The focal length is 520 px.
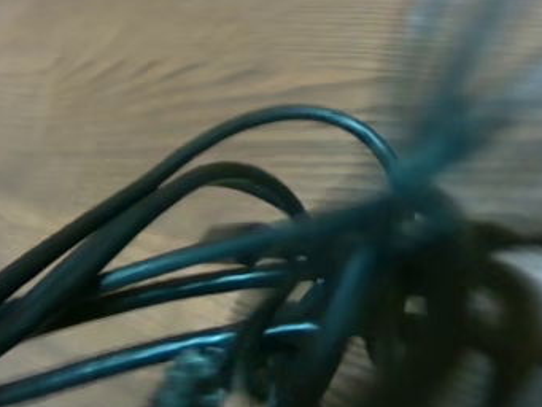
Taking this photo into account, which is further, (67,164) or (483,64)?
(67,164)

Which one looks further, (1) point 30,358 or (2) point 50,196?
(2) point 50,196

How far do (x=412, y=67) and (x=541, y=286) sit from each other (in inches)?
5.13

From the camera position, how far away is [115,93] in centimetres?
35.7

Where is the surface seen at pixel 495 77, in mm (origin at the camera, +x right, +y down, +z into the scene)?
(112, -64, 262)

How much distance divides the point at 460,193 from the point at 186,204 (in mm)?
146

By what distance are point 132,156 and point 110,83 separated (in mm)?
73

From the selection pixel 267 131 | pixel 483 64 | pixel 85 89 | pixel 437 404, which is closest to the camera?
pixel 437 404

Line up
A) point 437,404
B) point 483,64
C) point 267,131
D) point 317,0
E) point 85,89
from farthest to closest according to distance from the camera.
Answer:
point 85,89
point 317,0
point 267,131
point 483,64
point 437,404

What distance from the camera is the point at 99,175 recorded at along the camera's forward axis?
328mm

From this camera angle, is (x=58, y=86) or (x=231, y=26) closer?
(x=231, y=26)

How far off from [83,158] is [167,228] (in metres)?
0.094

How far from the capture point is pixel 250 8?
0.346 meters

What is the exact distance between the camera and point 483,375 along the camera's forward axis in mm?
209

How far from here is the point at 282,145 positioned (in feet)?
0.950

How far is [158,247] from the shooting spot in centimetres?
28.7

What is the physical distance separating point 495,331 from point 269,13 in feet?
0.767

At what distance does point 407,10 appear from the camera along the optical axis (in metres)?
0.298

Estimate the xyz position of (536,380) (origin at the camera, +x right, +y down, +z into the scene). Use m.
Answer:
(0.101, 0.067, 0.203)

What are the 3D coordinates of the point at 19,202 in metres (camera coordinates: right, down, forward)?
(-0.172, -0.001, 0.344)

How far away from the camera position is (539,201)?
230mm

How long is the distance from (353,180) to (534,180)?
0.267 ft

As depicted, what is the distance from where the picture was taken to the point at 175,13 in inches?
14.59
